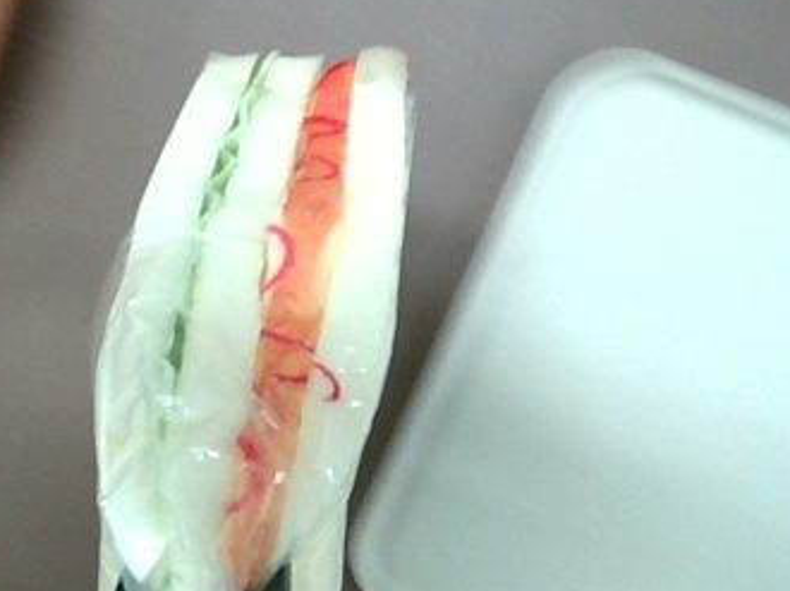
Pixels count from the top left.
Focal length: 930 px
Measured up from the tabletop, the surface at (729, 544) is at 0 mm.
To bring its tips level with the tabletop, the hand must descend 254 mm.
